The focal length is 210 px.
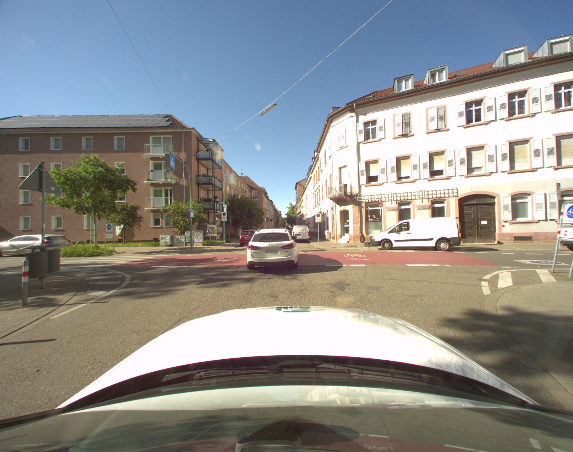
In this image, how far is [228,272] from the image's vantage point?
736cm

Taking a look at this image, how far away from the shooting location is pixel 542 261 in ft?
26.9

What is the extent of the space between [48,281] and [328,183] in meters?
22.1

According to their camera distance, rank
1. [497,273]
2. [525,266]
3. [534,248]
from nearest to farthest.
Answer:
[497,273], [525,266], [534,248]

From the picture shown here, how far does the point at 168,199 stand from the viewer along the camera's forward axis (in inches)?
1055

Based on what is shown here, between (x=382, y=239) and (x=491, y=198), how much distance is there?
10169 millimetres

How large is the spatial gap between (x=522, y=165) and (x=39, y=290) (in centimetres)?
2512

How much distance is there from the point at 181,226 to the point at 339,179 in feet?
50.8

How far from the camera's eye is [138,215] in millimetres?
21239

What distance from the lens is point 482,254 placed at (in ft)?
35.1

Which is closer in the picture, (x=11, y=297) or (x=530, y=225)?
(x=11, y=297)

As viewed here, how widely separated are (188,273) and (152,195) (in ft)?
66.6

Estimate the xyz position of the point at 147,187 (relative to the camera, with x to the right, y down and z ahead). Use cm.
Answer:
(-1535, -398, 2293)

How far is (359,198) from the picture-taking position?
61.8ft

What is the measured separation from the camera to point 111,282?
239 inches

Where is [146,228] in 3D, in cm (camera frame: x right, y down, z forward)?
(-1535, 38, 2290)

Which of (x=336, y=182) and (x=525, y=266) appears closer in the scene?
(x=525, y=266)

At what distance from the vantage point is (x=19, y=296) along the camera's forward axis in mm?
4863

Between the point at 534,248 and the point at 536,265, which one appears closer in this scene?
the point at 536,265

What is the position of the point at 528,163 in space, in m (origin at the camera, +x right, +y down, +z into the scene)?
(16.50, -4.16, 14.85)

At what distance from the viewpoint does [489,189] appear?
15549 mm

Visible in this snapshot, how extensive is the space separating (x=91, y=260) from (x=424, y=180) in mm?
22655

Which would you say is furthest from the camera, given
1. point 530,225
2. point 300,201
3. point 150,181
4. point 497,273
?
point 300,201
